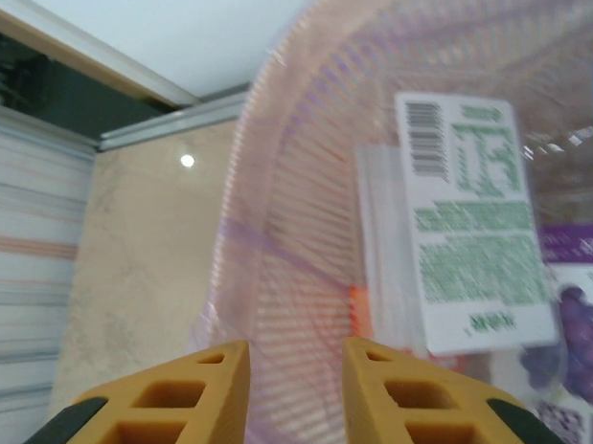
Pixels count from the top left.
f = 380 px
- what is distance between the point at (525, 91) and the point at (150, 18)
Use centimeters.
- About 53.7 centimeters.
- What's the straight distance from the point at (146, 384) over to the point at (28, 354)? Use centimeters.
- About 93.3 centimeters.
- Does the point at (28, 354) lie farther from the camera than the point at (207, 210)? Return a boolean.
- True
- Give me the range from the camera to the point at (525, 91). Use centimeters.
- About 18.8 centimeters.
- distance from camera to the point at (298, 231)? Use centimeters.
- About 18.0 centimeters.
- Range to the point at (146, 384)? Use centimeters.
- About 6.9 centimeters.
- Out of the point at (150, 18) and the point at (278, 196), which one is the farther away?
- The point at (150, 18).
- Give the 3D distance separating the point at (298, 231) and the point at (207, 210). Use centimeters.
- About 44.7 centimeters.
